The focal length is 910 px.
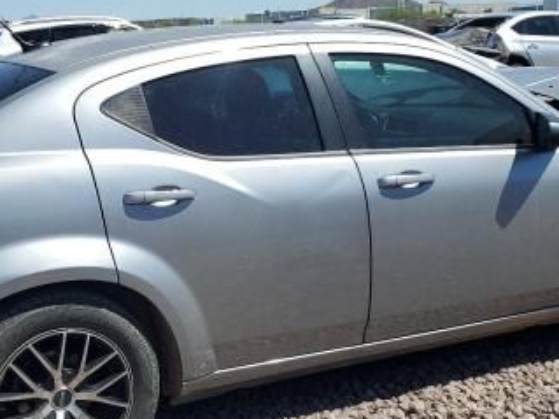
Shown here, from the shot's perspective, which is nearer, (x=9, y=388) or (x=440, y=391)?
(x=9, y=388)

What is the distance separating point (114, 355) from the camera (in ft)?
10.6

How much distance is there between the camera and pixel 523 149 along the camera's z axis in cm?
408

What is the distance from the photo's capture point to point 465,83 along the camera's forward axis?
4.09 metres

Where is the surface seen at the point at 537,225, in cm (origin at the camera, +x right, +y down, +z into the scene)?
(111, 7, 406)

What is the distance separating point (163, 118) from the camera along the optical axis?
3.42 meters

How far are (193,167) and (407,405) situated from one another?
4.82 feet

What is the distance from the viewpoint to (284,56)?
3707mm

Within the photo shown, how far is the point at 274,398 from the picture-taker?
13.4 feet

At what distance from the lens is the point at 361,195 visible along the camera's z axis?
364 cm

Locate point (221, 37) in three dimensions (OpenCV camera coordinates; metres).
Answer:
(-0.24, -0.69, 3.70)

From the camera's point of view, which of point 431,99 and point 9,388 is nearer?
point 9,388

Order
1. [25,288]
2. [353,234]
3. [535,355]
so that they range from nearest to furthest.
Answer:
1. [25,288]
2. [353,234]
3. [535,355]

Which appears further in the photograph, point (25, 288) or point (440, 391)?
point (440, 391)

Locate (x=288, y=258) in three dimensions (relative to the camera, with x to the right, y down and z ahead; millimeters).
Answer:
(32, 188, 3499)

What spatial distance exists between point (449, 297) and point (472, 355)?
2.45 ft

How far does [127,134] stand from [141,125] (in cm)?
7

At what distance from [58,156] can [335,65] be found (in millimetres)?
1246

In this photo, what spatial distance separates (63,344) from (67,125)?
78 centimetres

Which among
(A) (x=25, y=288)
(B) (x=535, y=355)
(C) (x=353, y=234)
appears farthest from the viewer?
(B) (x=535, y=355)

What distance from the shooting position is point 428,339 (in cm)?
398

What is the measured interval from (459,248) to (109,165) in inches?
60.6

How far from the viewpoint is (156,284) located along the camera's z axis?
325 cm
